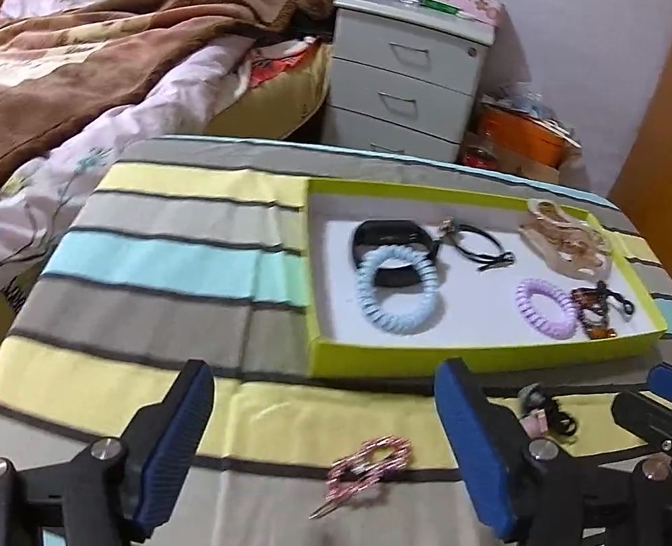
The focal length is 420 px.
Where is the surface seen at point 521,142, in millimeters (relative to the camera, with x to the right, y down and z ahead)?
(579, -400, 1150)

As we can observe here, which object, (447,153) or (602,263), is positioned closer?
(602,263)

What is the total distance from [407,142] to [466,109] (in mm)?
190

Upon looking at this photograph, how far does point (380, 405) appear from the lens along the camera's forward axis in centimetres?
21.5

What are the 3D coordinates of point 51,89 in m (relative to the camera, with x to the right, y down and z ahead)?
(-0.523, -0.335, 0.575)

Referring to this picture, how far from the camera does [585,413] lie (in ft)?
0.74

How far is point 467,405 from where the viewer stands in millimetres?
97

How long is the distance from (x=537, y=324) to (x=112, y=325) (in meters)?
0.28

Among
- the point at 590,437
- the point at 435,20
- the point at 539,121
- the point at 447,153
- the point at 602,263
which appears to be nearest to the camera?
the point at 590,437

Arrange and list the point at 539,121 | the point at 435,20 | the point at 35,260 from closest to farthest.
the point at 35,260
the point at 435,20
the point at 539,121

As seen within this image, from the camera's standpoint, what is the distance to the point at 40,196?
1.284 feet

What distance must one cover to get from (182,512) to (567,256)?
0.34 metres

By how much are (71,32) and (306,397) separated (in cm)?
120.0

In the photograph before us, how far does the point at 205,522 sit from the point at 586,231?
34.7 centimetres

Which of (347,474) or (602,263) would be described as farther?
(602,263)

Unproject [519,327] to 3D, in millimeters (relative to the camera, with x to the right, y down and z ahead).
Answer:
(128, 39, 269)

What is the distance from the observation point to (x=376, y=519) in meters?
0.17

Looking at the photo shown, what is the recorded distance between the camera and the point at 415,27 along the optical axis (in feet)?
2.83

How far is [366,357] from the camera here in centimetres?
20.7

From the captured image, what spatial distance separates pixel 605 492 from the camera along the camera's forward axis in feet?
0.22

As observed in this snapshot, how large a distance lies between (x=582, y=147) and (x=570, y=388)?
1385mm

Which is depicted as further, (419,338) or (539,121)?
(539,121)

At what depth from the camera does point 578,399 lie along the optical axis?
0.764 feet
